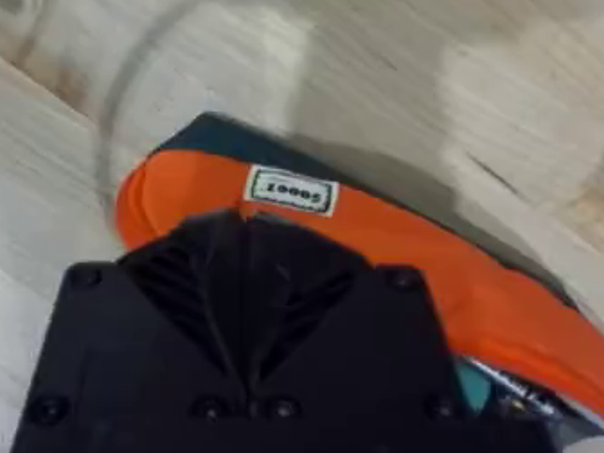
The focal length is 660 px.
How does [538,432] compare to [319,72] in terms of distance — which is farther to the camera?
[319,72]

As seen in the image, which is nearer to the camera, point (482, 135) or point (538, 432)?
point (538, 432)

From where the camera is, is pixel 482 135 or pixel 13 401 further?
pixel 13 401

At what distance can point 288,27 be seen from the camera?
0.947 feet

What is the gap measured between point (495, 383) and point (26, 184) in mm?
235

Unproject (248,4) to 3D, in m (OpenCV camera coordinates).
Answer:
(-0.024, -0.099, 0.285)

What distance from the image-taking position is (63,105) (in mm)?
297

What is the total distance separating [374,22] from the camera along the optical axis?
0.289 meters

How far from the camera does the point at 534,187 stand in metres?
0.312

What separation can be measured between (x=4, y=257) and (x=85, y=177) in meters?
0.061

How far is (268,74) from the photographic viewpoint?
11.60 inches

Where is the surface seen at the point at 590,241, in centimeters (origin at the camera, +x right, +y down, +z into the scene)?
(13.3, 0.6, 32.0)

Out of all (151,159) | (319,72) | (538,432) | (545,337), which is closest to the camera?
(538,432)

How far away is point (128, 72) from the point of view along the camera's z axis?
0.293m

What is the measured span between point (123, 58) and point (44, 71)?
0.038 meters

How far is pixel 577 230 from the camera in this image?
318 mm

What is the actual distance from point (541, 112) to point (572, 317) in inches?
3.58

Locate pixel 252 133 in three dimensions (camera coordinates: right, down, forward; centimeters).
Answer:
(-2.3, -4.2, 29.5)

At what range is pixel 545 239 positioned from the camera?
32.0cm

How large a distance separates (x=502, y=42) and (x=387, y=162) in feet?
0.236

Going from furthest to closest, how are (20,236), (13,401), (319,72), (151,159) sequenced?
(13,401) → (20,236) → (319,72) → (151,159)

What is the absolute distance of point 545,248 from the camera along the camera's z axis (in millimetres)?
321

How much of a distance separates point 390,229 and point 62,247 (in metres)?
0.163
